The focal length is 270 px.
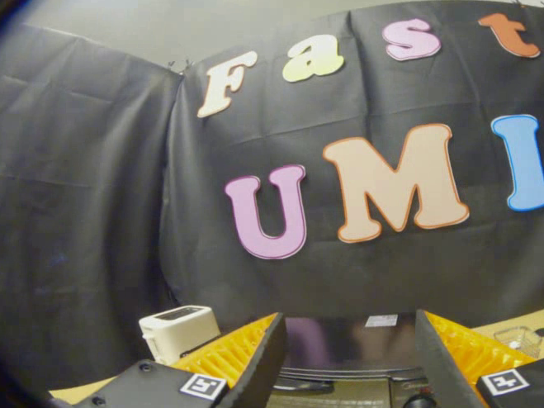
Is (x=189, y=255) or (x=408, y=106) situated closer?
(x=408, y=106)

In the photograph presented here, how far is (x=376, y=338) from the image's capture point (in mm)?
310

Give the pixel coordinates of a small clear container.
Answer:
[518,339]

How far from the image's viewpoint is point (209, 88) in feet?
3.537

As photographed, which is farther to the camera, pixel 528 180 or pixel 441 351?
pixel 528 180

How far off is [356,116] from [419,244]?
0.455 meters

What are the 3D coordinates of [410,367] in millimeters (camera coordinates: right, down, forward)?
(128, 200, 205)

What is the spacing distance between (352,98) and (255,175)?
0.410m

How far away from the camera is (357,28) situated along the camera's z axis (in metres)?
0.766

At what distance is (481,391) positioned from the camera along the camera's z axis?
43mm

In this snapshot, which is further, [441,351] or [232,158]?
[232,158]

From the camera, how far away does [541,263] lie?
42.9cm

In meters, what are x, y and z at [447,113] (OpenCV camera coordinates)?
(0.461, -0.299, 0.593)

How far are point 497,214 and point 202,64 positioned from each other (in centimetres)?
140.8

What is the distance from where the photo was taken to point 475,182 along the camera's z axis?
54.5cm

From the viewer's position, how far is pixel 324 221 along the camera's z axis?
2.436 ft

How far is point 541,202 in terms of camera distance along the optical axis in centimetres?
44.2

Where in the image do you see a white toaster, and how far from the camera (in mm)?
(177, 330), 570 mm

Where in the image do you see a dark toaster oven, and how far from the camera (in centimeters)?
(349,390), 21.3 centimeters

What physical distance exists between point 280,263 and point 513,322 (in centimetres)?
71.3
